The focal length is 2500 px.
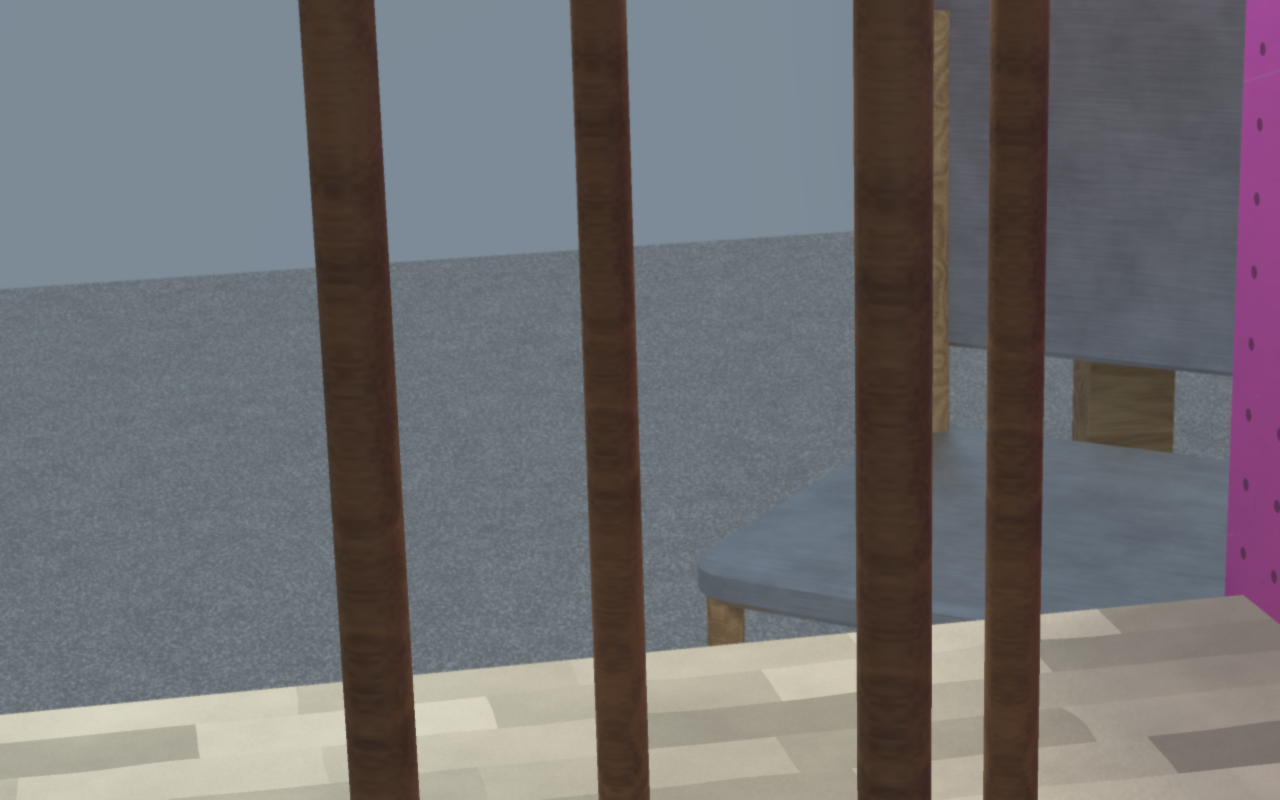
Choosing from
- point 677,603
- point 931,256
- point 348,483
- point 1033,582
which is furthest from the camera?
point 677,603

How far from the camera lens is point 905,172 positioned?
28.8cm

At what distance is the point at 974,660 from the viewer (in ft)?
2.124

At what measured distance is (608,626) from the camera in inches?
17.11

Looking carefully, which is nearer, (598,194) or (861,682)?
(861,682)

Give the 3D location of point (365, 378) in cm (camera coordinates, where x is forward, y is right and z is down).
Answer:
(31.5, -3.5, -0.3)

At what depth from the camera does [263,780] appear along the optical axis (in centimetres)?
58.7

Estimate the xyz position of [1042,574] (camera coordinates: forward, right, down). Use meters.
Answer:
(1.793, 0.289, 0.125)

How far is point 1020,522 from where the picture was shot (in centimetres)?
40.9

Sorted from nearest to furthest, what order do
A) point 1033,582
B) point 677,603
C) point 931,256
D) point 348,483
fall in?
point 931,256
point 348,483
point 1033,582
point 677,603

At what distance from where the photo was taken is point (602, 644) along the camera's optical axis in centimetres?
43.6

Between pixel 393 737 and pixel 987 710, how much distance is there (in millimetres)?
130

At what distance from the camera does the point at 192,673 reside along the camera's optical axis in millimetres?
2900

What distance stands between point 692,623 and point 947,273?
3.257 feet

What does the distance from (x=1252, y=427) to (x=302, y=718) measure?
26.4 centimetres

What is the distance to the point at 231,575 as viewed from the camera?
3.225 meters

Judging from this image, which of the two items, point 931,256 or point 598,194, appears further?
point 598,194

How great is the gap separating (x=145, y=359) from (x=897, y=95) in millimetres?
4131

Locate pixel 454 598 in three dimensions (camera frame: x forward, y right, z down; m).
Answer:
(3.118, -0.232, 0.248)

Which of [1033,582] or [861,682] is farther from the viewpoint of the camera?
[1033,582]

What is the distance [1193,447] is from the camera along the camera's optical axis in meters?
3.646

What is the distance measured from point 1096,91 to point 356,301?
1758mm

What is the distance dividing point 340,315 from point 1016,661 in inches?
6.05
